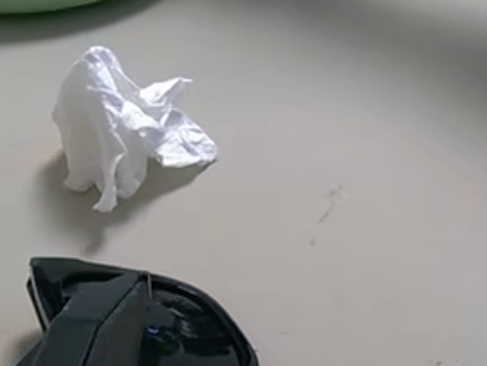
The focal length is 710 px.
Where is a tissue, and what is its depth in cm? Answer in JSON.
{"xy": [116, 125], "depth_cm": 24.1}
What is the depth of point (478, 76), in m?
0.34
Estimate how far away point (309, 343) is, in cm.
21.3
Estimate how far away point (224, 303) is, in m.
0.23
